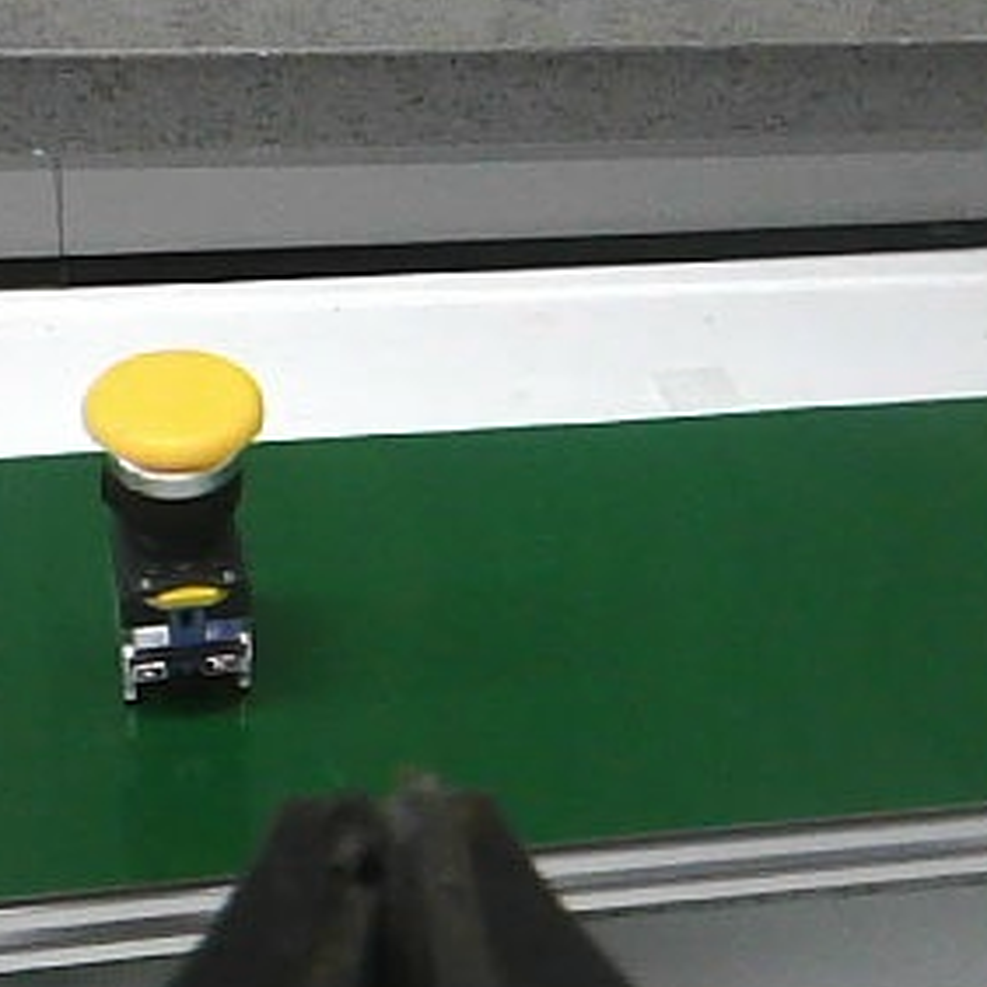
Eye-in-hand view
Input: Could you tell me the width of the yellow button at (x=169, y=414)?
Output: Approx. 3.6 centimetres
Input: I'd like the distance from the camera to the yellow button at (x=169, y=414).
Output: Approx. 35.3 centimetres
